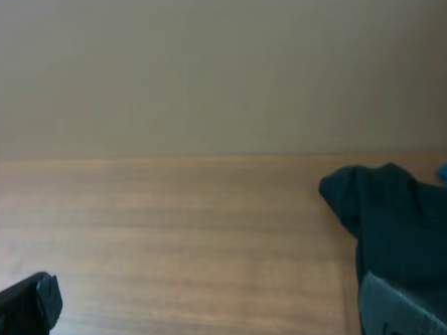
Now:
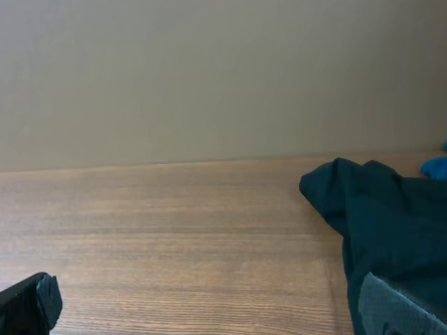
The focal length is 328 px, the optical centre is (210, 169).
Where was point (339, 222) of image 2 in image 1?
[355, 227]
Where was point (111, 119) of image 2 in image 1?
[141, 115]
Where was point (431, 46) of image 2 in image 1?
out of view
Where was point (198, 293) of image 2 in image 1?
[226, 288]
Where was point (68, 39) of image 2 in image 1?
[101, 41]
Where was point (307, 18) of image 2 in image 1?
[333, 22]
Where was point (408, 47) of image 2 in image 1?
[434, 51]
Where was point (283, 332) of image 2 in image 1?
[299, 327]
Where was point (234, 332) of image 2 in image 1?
[257, 325]
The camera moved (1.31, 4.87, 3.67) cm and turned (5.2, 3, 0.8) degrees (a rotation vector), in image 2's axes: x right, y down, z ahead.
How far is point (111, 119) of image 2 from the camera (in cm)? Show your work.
In image 1: (141, 115)
Lens distortion: small
Without the rotation = (141, 115) rotated by (-5.2, -3, -0.8) degrees = (123, 146)
Disparity in y = 146 - 119 = 27 px
Pixels from centre = 146 - 169 = -23 px
Depth = (focal length * move down - pixels from centre * move ahead) / disparity = (328 * 4.87 - (-23) * 3.67) / 27 = (1597.36 - (-84.41)) / 27 = 1681.77 / 27 = 62.3 cm
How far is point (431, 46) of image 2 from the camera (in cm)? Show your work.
In image 1: out of view, so can't triangulate
Estimated depth ≈ 51.1 cm
